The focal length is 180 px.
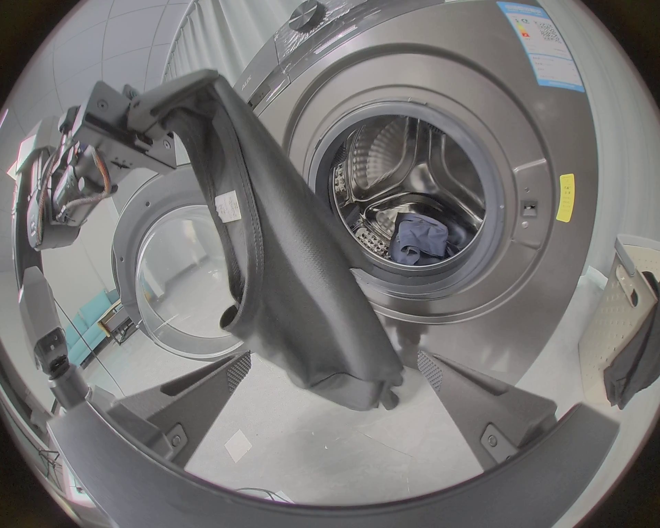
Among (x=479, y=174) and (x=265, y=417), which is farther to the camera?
(x=265, y=417)

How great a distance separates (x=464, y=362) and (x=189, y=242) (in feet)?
2.059

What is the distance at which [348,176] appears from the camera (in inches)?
23.02

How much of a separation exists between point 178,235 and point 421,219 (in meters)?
0.524

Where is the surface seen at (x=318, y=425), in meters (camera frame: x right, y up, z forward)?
(-0.034, -0.455, 0.394)

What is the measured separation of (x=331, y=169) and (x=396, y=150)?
0.799 ft

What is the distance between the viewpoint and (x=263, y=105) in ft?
0.832

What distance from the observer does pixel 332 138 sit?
0.777ft

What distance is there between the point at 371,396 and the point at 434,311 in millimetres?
190

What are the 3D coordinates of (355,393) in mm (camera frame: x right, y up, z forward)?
(35, -182, 215)

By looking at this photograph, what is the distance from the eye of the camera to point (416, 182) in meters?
0.449

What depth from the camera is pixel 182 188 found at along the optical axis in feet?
0.827

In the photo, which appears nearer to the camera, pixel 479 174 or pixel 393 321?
pixel 479 174

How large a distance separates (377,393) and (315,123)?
0.419m

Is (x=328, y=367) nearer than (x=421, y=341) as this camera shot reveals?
Yes

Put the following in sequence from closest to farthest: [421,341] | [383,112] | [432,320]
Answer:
[383,112], [432,320], [421,341]

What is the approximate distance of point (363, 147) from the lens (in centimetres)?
49.6

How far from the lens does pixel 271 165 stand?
101 millimetres

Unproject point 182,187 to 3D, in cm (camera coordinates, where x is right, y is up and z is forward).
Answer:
(-27.1, 13.8, 25.1)

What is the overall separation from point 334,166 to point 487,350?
47.2cm

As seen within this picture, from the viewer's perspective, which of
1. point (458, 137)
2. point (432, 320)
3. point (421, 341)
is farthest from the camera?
point (421, 341)

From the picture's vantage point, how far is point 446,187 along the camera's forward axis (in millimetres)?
402

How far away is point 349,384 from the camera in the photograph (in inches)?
8.30
